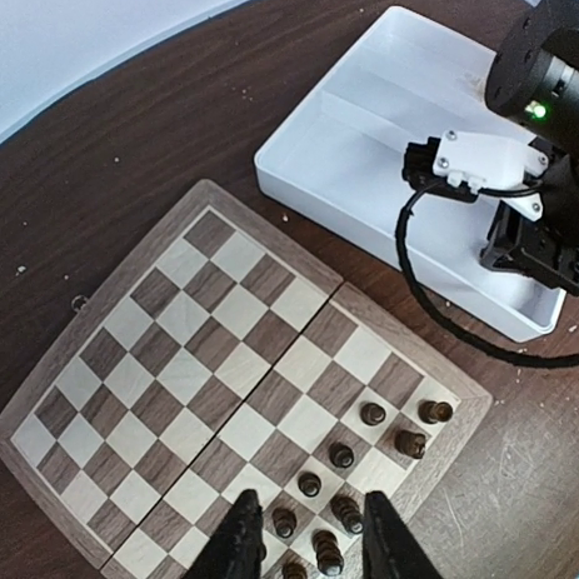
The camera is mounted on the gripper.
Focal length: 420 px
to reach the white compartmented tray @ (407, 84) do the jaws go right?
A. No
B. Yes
B
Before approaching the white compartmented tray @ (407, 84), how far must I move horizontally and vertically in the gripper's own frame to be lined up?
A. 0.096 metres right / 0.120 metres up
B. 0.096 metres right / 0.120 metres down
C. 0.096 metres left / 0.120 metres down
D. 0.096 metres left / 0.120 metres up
A
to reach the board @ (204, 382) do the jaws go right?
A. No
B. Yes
A
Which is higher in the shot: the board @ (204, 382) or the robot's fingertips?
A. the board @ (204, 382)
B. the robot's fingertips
A
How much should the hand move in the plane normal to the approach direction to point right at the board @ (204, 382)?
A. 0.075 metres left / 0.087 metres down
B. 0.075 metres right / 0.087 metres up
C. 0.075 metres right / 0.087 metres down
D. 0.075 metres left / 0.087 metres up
A
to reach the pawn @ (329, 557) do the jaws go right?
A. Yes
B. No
A
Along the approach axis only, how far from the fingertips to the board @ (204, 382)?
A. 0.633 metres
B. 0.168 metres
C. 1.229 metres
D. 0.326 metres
B
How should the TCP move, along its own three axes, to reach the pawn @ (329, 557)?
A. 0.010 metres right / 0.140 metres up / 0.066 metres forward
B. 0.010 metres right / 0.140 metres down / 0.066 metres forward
B
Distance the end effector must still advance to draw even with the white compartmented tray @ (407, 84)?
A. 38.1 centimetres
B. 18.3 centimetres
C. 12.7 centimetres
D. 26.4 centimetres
A
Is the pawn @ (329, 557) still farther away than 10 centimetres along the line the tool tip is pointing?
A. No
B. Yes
A
